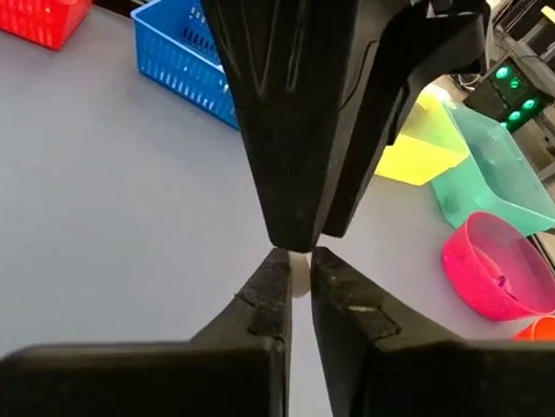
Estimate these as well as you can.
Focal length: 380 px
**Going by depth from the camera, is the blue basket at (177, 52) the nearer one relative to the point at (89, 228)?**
no

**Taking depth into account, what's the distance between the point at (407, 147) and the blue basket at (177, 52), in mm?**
Looks like 257 mm.

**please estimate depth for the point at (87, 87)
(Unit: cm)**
Roughly 33.2 cm.

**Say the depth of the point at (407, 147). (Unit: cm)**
Around 41.5 cm.

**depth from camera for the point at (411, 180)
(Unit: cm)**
47.3 cm.

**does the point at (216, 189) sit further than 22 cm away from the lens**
yes

